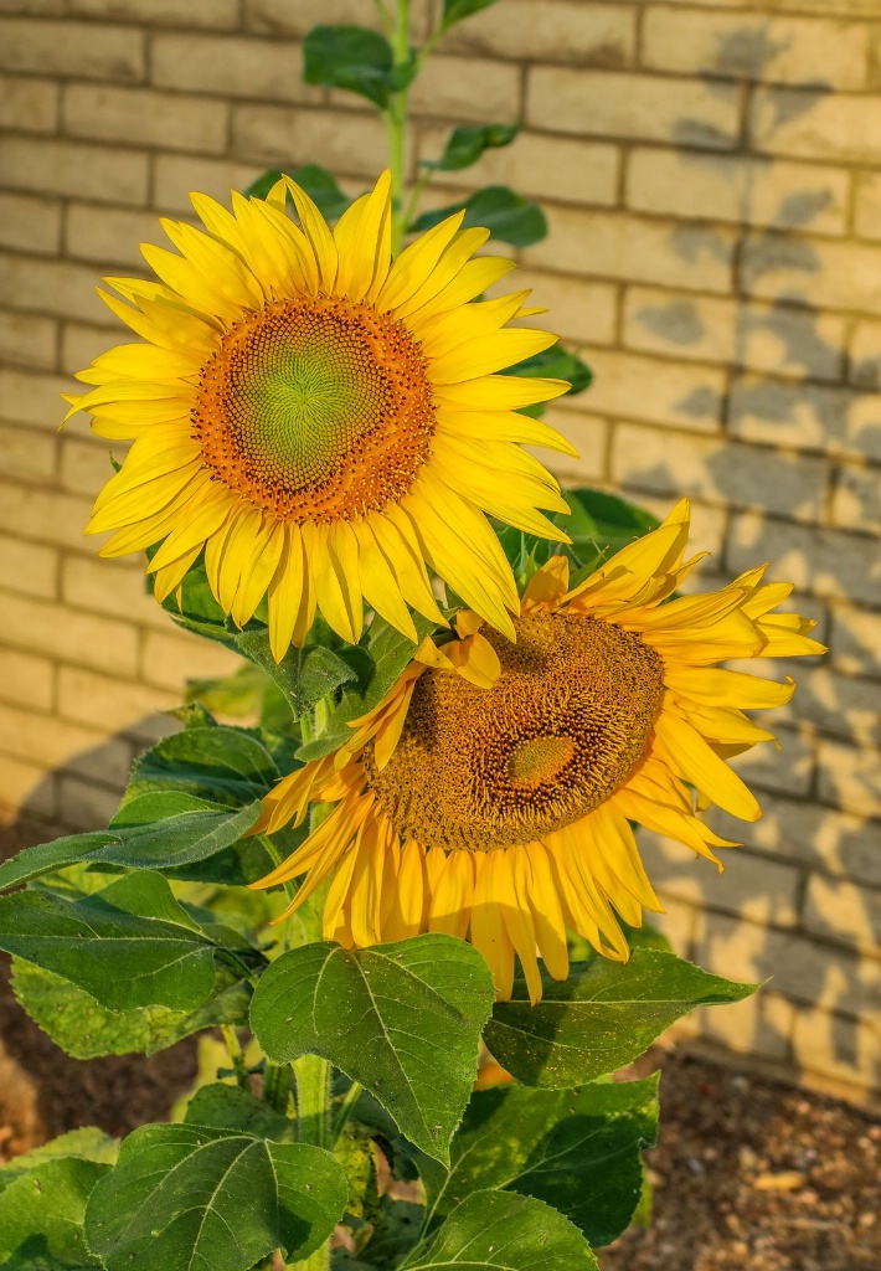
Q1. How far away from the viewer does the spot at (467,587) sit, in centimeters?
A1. Around 111 cm.

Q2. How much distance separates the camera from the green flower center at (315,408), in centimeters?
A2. Its depth is about 114 cm.

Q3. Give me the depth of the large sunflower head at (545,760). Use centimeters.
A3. It's about 122 cm away.

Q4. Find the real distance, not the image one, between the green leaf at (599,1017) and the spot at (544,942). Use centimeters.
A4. Just about 5 cm.

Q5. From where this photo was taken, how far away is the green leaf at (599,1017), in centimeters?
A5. The camera is 129 cm from the green leaf at (599,1017).

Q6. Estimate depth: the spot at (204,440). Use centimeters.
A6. I'd estimate 114 cm.

